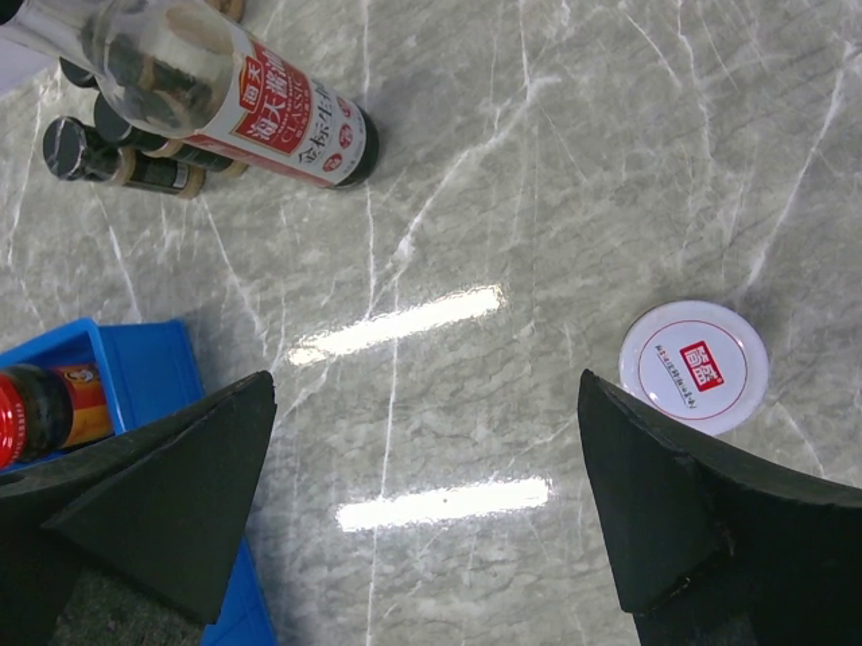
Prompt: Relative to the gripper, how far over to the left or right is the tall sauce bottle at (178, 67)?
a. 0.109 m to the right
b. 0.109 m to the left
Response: b

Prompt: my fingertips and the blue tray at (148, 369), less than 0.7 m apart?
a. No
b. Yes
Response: b

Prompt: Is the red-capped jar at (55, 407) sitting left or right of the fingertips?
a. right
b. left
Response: b

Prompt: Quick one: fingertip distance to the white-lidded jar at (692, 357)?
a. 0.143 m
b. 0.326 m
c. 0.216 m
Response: a

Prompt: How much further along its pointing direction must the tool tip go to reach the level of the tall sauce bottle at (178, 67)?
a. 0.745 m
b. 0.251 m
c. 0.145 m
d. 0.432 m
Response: c

